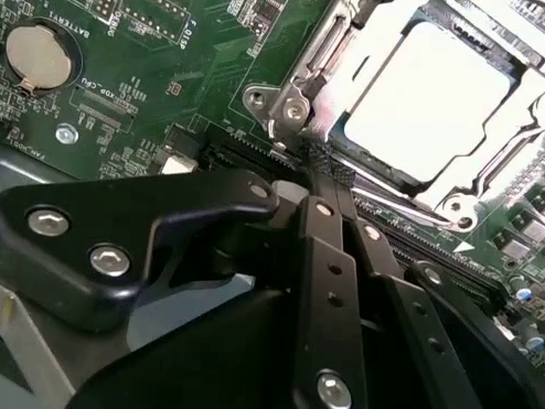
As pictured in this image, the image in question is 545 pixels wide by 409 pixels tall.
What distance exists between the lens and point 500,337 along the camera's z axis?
99 millimetres

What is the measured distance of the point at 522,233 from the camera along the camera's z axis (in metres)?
0.167

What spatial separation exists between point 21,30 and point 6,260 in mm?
97

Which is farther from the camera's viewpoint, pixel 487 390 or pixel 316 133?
pixel 316 133

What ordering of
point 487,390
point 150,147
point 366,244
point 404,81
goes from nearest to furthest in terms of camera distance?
point 487,390
point 366,244
point 404,81
point 150,147

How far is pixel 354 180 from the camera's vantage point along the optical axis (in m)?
0.158

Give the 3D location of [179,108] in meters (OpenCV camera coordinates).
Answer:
(-0.032, -0.033, 0.152)

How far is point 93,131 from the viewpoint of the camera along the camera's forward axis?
158 millimetres

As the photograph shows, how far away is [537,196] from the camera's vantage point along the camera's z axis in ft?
0.531

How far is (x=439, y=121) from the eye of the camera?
14.2 centimetres

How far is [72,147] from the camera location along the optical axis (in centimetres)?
16.1

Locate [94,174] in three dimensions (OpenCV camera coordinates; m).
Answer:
(-0.067, -0.011, 0.168)

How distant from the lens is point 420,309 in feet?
0.301

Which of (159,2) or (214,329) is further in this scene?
(159,2)

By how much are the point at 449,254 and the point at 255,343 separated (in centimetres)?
12.8

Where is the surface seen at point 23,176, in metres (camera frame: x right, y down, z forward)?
(-0.089, -0.010, 0.159)

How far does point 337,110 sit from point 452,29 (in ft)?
0.138

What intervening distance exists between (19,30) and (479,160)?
155 mm

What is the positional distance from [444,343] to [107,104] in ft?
0.424

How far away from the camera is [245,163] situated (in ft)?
0.508

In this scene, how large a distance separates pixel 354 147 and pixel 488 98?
0.148ft

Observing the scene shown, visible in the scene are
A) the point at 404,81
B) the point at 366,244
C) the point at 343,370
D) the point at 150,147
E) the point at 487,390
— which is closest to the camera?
the point at 343,370

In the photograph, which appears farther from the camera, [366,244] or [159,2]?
[159,2]
